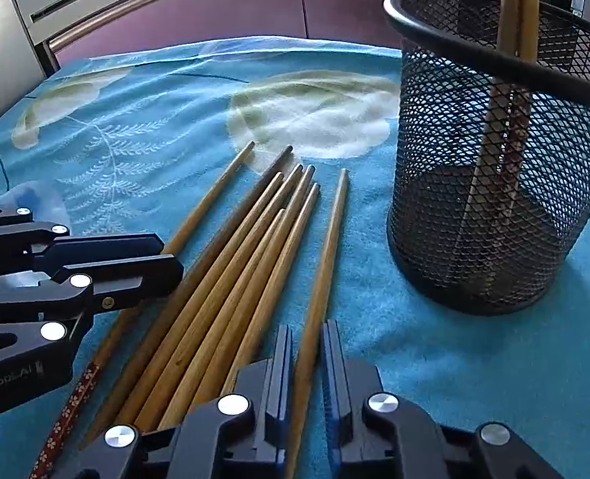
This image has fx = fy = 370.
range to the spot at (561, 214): 8.7cm.
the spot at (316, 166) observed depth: 19.2cm.
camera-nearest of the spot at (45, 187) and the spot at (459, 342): The spot at (459, 342).
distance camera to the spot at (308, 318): 13.3cm.
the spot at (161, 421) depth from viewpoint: 11.2cm.
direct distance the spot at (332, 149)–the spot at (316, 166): 1.7cm.
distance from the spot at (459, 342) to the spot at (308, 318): 5.7cm.
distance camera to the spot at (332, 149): 20.0cm.
